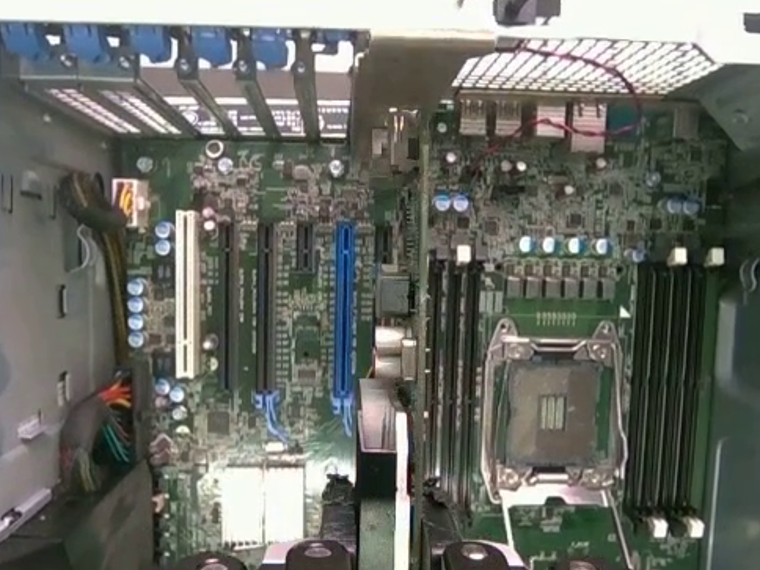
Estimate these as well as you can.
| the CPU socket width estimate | 7.7 centimeters |
